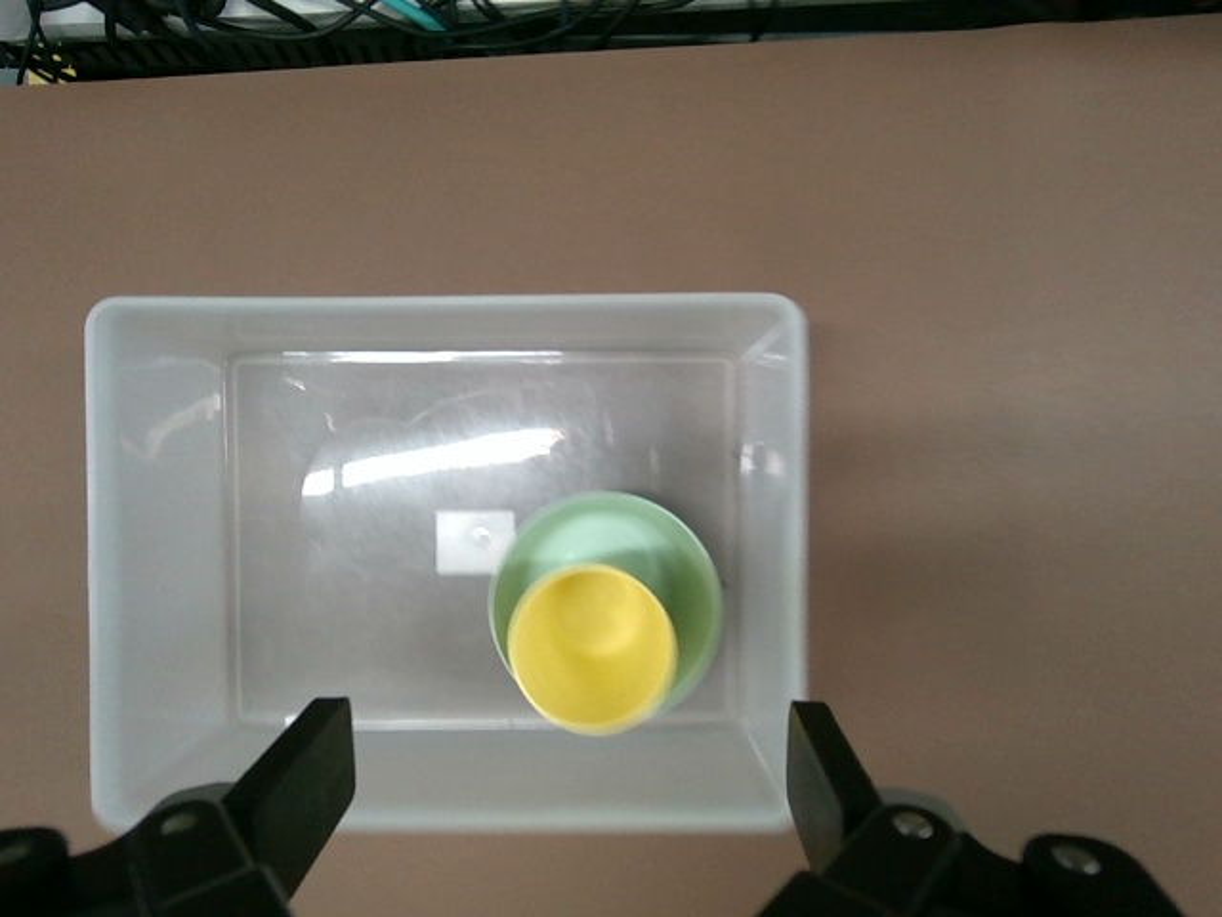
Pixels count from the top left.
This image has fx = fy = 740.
1. the depth at the box at (134,574) in cm? Return JSON.
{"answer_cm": 34.8}
2. Between the box at (134,574) and the bowl at (682,558), what's the distance in cm? Return JSON.
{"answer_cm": 26.5}
3. Give me the depth of the bowl at (682,558). Measure in cm. Return JSON.
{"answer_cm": 38.0}
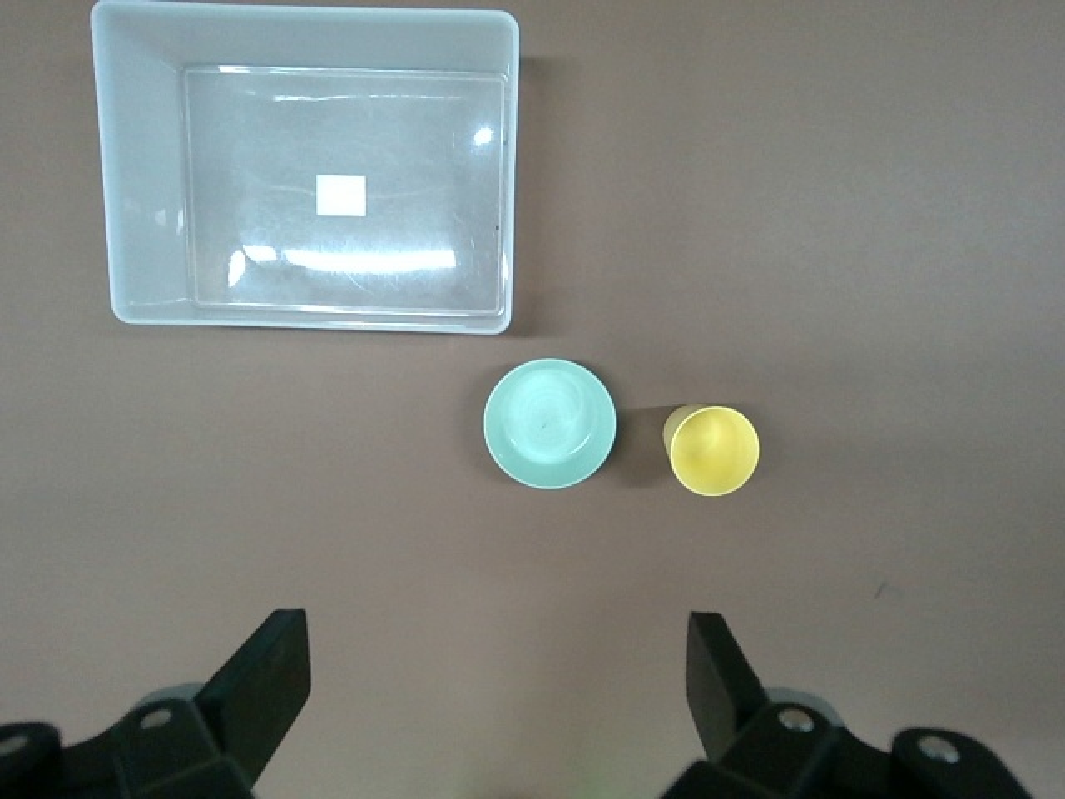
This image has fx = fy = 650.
4. the depth at the cup at (714,453) in cm? Return JSON.
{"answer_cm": 58.0}
